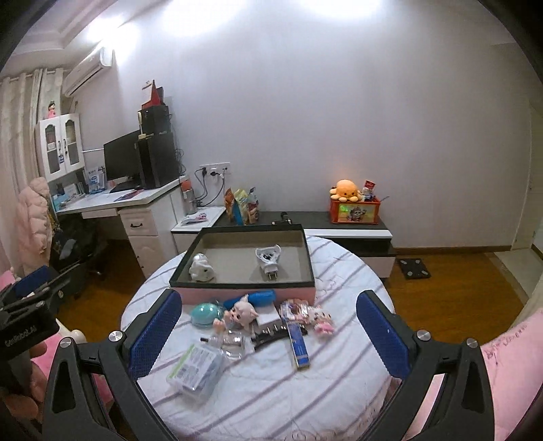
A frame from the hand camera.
Input: Figure out the depth difference between the white figurine seen at (x=201, y=266) and the closer small doll seen at (x=239, y=314)
Measure in cm.
Output: 10.1
Input: In this photo, does the orange toy box seen at (x=355, y=210) lie less than 220 centimetres from the point the shot was taken from? Write 1 for yes and 0 for no.
Output: 1
Input: How far does the camera sit from the round striped table seen at (x=345, y=281) (cm)?
Output: 41.6
Input: Distance from camera: which is greater, the blue tube seen at (x=298, y=342) or the white plug adapter seen at (x=268, y=260)?
Output: white plug adapter
Input: The teal egg-shaped case seen at (x=205, y=314) from the orange toy box seen at (x=355, y=210), distance (cm)?
Output: 118.5
Input: Please determine how far apart the round striped table seen at (x=345, y=281) and the blue tube seen at (x=298, y=342) are. Measure in cm.
Output: 18.9
